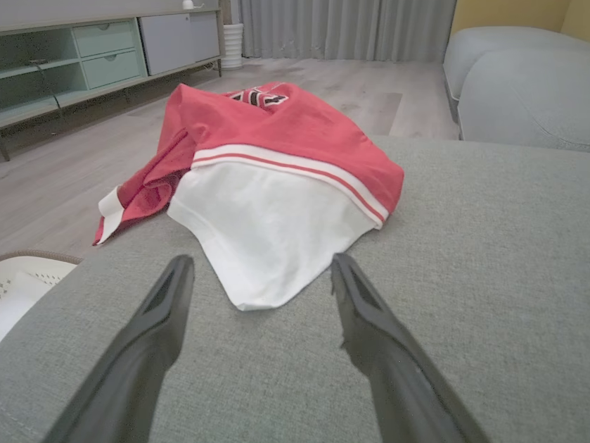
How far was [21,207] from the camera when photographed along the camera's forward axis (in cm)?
102.7

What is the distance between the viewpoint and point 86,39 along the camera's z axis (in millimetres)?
1623

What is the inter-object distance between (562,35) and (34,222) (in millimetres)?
2430

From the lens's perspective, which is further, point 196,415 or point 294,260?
point 294,260

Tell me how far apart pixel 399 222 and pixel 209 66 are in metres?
3.22

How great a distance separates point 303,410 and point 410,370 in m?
0.12

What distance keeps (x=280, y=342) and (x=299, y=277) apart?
4.8 cm

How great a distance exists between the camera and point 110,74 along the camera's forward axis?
1.79 m

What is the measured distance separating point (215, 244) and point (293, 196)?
0.07 metres

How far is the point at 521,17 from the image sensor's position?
2308 mm

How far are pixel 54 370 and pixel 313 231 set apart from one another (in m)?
0.18

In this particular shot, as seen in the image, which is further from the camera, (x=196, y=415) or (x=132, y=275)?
(x=132, y=275)

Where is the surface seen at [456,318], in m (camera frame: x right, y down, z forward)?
(0.091, 0.055, 0.201)

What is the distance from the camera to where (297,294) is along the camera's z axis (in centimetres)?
21.8

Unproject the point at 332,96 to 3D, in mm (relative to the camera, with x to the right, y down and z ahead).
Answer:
(232, -779, 2228)

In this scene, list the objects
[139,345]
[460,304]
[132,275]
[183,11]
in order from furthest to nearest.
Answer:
[183,11] > [132,275] > [460,304] > [139,345]

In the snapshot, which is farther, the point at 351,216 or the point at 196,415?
the point at 351,216

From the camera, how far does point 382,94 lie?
89.81 inches

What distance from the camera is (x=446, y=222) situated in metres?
0.28

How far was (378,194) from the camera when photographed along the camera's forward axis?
0.866 feet

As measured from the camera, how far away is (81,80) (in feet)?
5.42

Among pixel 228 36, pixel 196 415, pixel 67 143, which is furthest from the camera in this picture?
pixel 228 36

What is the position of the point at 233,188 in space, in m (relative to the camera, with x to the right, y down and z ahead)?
(-0.045, -0.024, 0.253)
